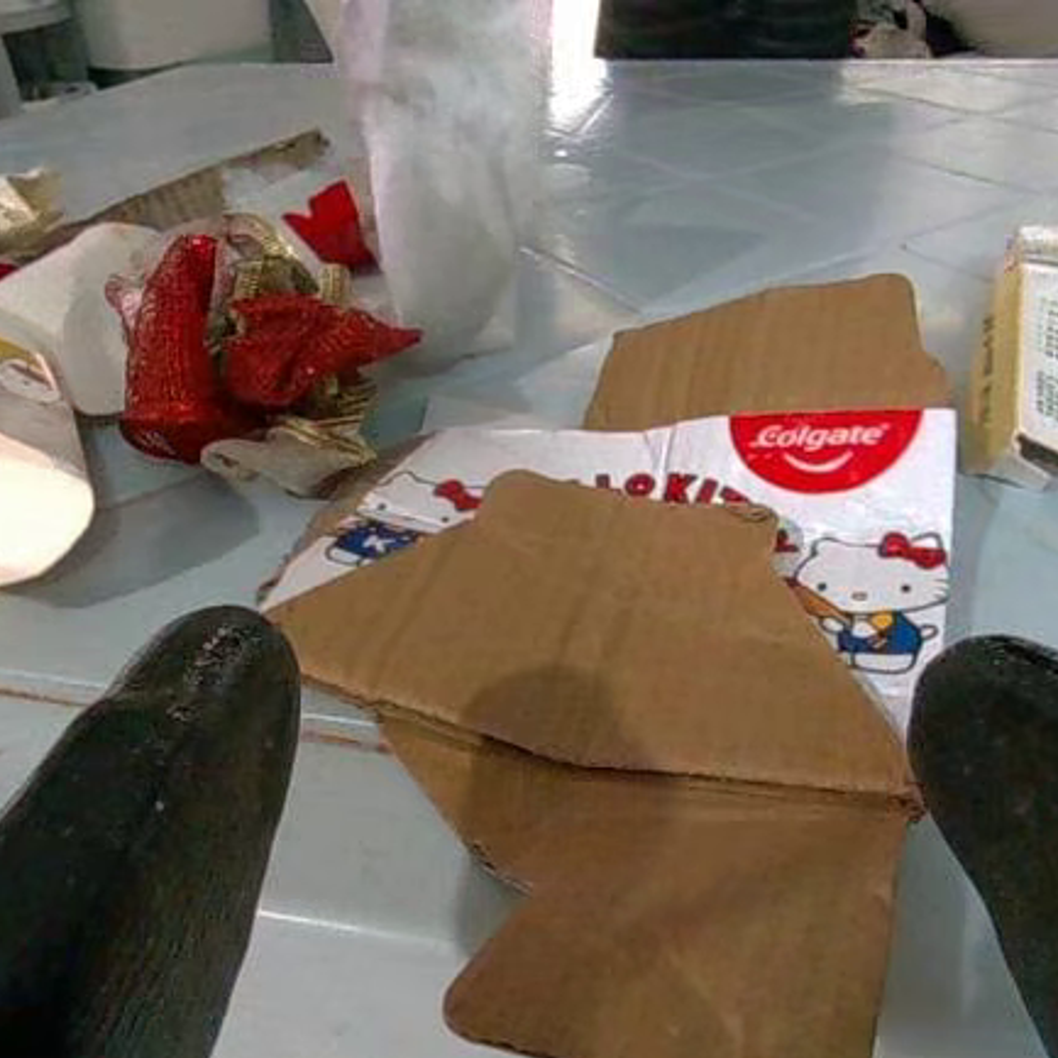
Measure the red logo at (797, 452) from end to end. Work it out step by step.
Physical size: about 3.0 cm
Endpoints: (739, 452), (905, 452)
Size in the image = 905 - 739 = 166 px
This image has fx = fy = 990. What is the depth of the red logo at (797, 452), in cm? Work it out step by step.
Distance from the camera = focal length * physical size / size in the image = 990 * 3.0 / 166 = 17.9 cm
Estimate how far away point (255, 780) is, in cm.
8.7
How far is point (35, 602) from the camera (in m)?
0.180
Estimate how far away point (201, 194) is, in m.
0.305
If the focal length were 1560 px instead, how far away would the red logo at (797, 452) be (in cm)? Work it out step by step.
Distance from the camera = focal length * physical size / size in the image = 1560 * 3.0 / 166 = 28.2 cm
